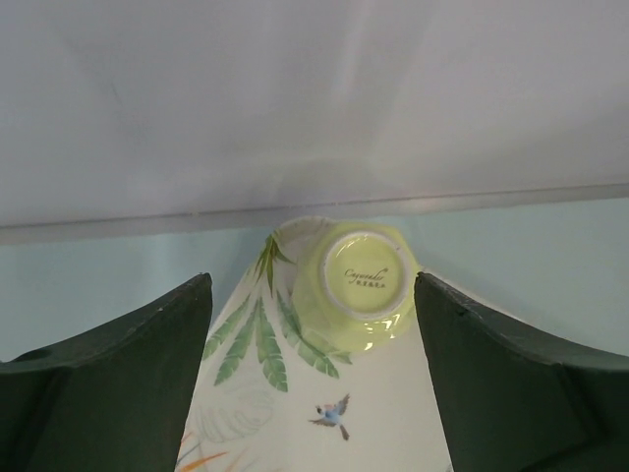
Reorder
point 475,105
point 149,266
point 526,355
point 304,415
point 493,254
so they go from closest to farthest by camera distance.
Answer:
point 526,355 < point 475,105 < point 304,415 < point 149,266 < point 493,254

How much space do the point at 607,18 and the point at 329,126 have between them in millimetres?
128

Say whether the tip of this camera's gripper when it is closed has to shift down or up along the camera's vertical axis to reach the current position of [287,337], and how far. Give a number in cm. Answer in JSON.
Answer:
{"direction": "down", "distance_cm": 5.8}

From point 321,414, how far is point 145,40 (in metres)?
0.254

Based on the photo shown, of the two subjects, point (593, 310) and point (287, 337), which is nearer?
point (287, 337)

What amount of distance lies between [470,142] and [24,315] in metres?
0.345

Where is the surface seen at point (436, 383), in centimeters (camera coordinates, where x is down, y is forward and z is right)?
(4.7, 12.4, 3.8)

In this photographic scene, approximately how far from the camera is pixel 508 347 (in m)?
0.079

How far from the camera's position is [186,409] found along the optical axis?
0.121 meters

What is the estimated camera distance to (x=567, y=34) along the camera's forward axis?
16.1 cm

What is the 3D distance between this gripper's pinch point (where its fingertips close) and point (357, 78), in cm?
9.7

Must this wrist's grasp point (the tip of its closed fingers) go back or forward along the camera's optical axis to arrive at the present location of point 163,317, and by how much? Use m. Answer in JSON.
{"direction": "back", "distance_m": 0.046}

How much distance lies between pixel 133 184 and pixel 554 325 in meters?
0.342

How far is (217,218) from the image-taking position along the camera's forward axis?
320 mm

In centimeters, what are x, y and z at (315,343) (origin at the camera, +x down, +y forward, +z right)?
(8.0, 29.3, -0.2)

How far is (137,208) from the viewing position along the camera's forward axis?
0.295 meters

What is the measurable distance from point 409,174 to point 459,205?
0.274 ft

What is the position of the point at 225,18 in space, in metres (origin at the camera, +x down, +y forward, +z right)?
(-0.079, 0.137, -0.033)

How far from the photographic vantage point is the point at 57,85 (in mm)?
161

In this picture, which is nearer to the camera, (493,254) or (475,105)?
(475,105)

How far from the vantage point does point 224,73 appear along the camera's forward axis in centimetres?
16.3

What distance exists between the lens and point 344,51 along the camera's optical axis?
0.158m

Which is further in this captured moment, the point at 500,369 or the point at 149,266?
the point at 149,266

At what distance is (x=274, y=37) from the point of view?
0.148 m

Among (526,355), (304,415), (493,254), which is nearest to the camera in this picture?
(526,355)

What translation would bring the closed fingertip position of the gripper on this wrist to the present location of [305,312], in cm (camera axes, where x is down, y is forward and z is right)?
(2.0, 4.9, -0.5)

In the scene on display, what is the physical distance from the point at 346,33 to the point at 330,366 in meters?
0.225
